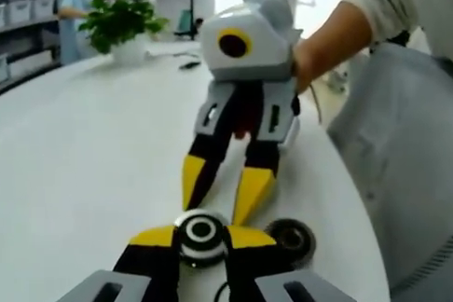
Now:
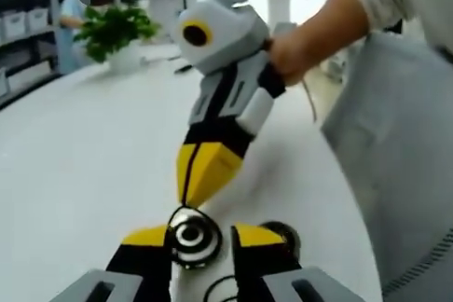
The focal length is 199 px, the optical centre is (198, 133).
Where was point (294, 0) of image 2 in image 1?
[300, 7]
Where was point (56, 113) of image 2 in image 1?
[57, 100]
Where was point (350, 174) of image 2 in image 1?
[355, 178]
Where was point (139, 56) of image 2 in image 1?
[144, 50]
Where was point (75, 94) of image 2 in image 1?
[78, 83]
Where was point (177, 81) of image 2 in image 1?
[182, 78]
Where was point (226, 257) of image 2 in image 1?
hidden
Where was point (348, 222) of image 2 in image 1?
[357, 223]
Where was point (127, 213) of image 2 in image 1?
[131, 206]
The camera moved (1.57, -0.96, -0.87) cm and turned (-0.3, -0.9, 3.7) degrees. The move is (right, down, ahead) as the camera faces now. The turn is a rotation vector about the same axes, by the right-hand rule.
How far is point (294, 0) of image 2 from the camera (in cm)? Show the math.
Match in image 1: (300, 7)
Lens distortion: too large to triangulate
Depth ≈ 382.9 cm
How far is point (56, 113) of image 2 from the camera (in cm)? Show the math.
Match in image 1: (57, 100)
Lens distortion: too large to triangulate
Depth ≈ 43.3 cm
